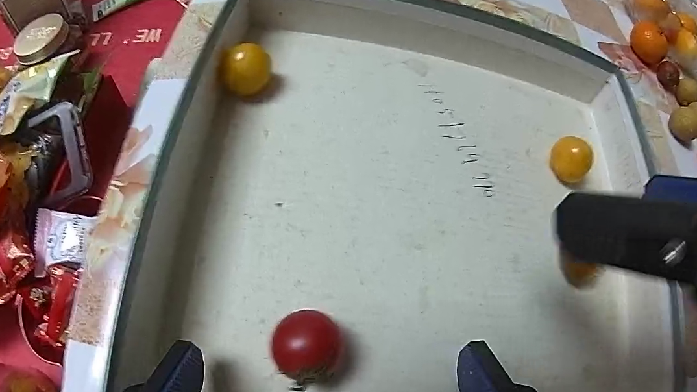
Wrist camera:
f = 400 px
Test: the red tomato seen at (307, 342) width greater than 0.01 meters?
yes

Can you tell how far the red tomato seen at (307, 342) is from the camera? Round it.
about 11 centimeters

